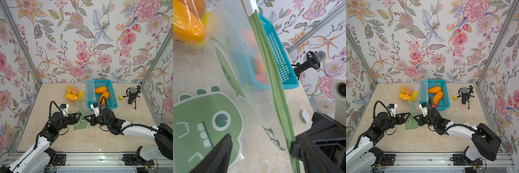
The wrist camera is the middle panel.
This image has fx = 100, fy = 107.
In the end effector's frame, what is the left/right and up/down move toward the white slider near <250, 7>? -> Left by 0.014 m, up by 0.106 m
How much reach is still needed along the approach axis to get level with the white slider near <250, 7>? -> 0.040 m
